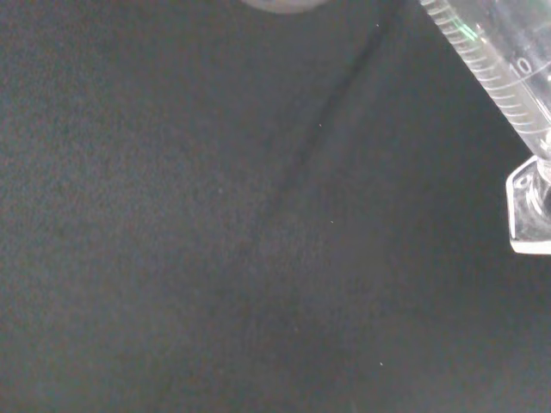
Range to pixel x=253, y=243?
32.0 centimetres
How much distance lies between pixel x=253, y=243 and pixel x=59, y=338, point to point?
12.5 centimetres
As seen in the photo, which lies farther from the camera: pixel x=503, y=333 or pixel x=59, y=338?
pixel x=503, y=333
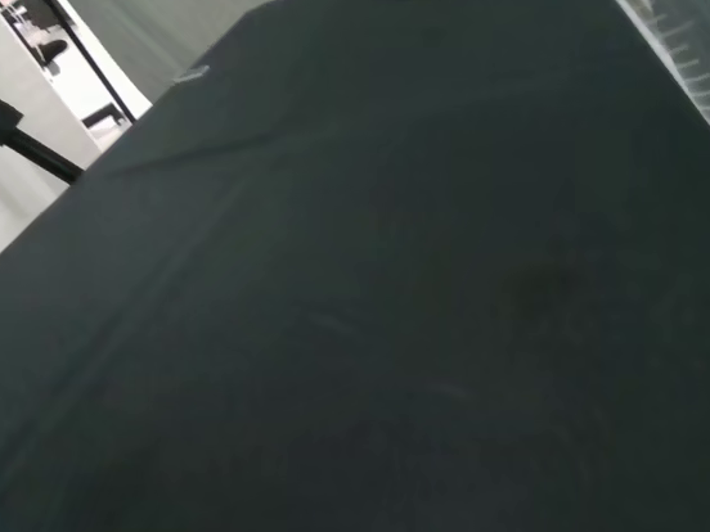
Range to pixel x=302, y=280?
42.8 centimetres
How much distance lies between pixel x=304, y=345 and pixel x=472, y=285, point to point?
8.7 centimetres
As seen in the photo, which lies farther from the camera: pixel x=472, y=285 or pixel x=575, y=454?
pixel x=472, y=285
